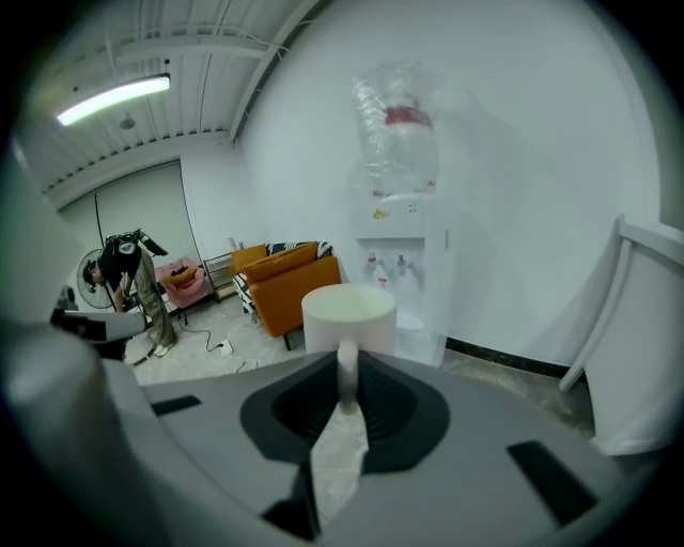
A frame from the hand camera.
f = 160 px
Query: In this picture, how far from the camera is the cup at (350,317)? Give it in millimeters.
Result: approximately 110 mm
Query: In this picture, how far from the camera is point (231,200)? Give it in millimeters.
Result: approximately 2331 mm
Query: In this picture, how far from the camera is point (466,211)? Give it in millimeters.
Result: approximately 561 mm
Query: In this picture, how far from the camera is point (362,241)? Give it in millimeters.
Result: approximately 550 mm
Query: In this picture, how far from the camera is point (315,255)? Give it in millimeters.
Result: approximately 1246 mm
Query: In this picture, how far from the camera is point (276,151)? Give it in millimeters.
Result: approximately 1398 mm
